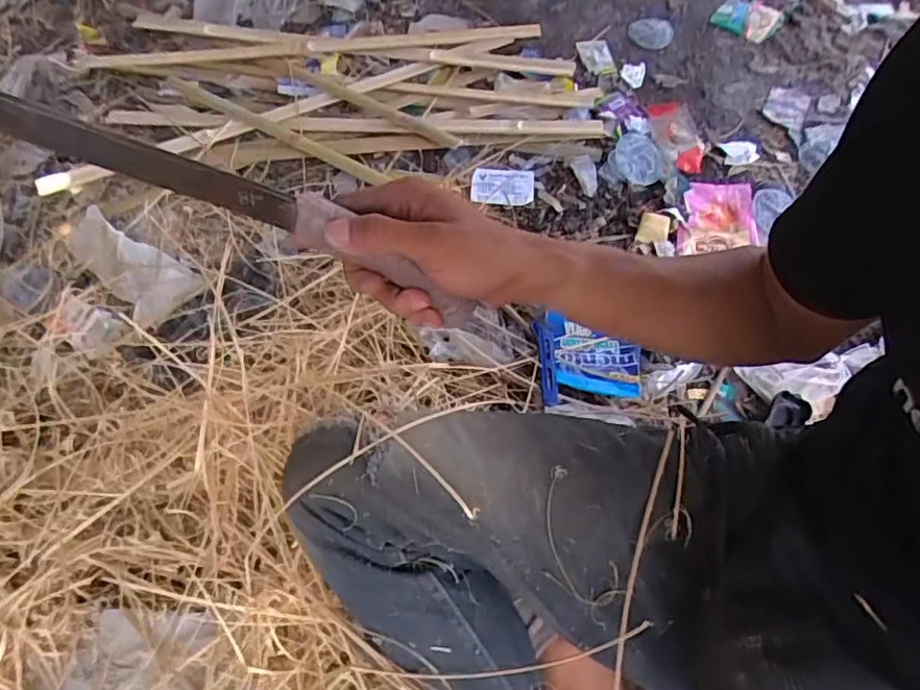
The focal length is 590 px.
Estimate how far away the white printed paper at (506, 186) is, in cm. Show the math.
Endpoints: (470, 185), (534, 189)
Actual size ≈ 11.3 cm
Apparent size = √((534 - 470)² + (189 - 185)²) = 64 px
Distance = focal length × actual size / apparent size = 590 × 11.3 / 64 = 104.2 cm
